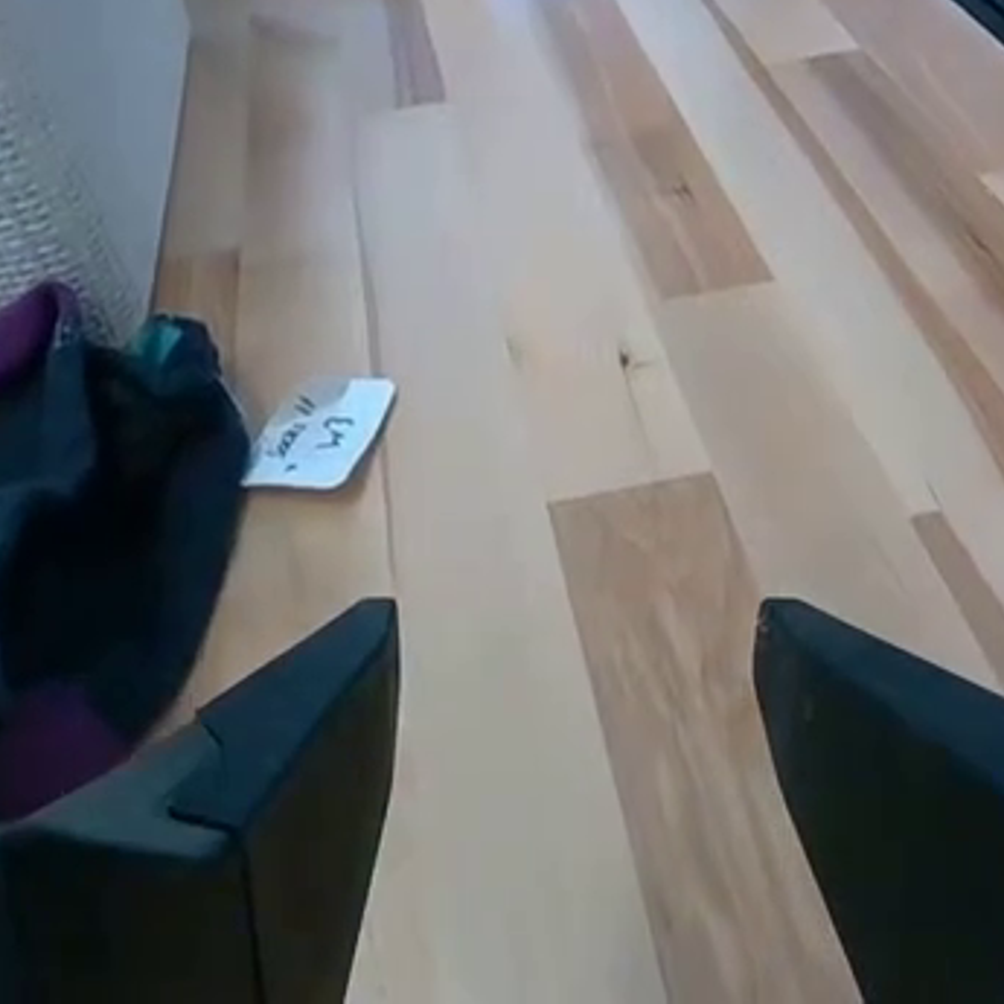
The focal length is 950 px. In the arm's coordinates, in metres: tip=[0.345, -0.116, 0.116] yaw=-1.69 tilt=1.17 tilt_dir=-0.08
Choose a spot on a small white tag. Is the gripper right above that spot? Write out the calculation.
Small white tag: pixel (321, 429)
Where the gripper would land: (590, 979)
Offset right in the image ~ -0.067 m
Offset up in the image ~ 0.149 m
Image right, in the arm's axes = (cos(yaw), sin(yaw)) = (cos(-1.69), sin(-1.69)) = (-0.119, -0.993)
Image up, in the arm's axes = (-sin(yaw), cos(yaw)) = (0.993, -0.119)
Move = offset right * image right + offset up * image up = -0.067 * (-0.119, -0.993) + 0.149 * (0.993, -0.119) = (0.156, 0.049) m
Goal = tip + move = (0.345, -0.116) + (0.156, 0.049) = (0.501, -0.067) m
Length of the move = sqrt(0.156**2 + 0.049**2) = 0.164 m
Lined up (within 0.02 m)? 0.164 >= 0.02, so no
